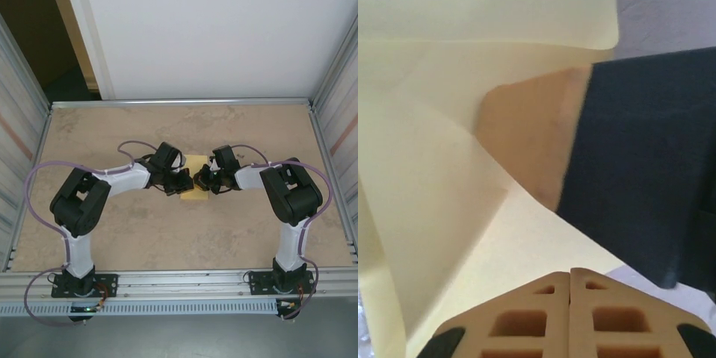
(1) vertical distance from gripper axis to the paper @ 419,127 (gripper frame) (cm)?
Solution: up by 3.8 centimeters
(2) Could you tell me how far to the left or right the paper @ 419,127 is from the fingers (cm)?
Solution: left by 4.1 centimeters
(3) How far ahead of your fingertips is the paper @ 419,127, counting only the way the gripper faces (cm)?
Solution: 2.0 centimeters
